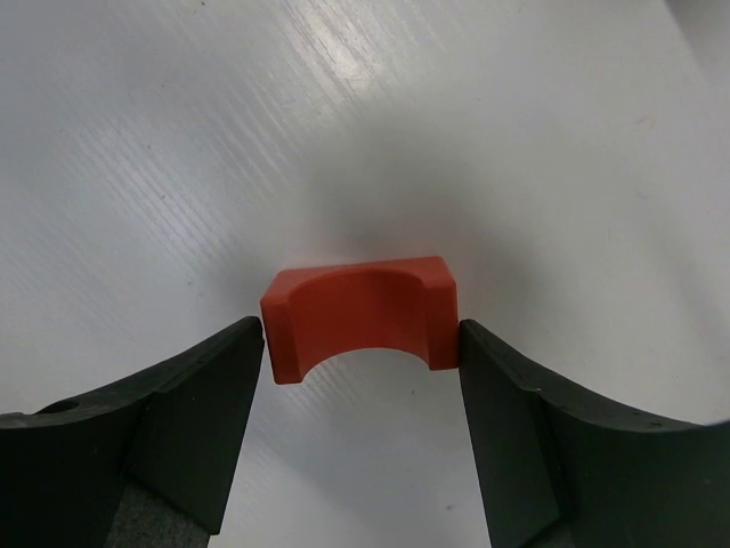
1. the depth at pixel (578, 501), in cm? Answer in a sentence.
Measured from the camera, pixel (578, 501) is 6.1 centimetres away.
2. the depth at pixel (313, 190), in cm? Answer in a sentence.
Measured from the camera, pixel (313, 190) is 15.1 centimetres away.
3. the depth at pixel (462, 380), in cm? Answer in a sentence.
Measured from the camera, pixel (462, 380) is 13.9 centimetres away.
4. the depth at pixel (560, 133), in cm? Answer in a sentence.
Measured from the camera, pixel (560, 133) is 14.6 centimetres away.
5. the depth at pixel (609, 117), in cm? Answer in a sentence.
Measured from the camera, pixel (609, 117) is 14.5 centimetres away.
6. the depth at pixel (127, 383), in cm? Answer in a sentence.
Measured from the camera, pixel (127, 383) is 9.0 centimetres away.
